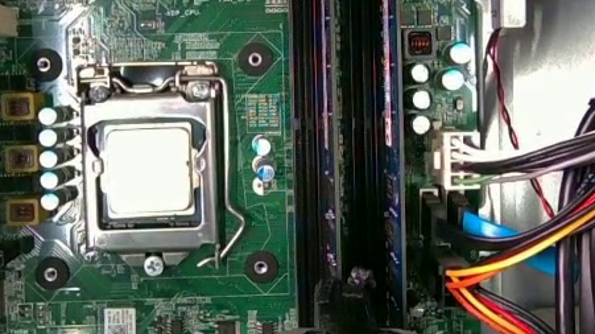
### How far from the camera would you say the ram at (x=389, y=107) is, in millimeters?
about 172mm

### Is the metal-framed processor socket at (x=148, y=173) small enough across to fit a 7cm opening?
yep

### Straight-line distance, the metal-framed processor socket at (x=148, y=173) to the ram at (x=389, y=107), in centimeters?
about 8.6cm

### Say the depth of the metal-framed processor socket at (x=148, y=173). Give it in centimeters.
about 18.2cm

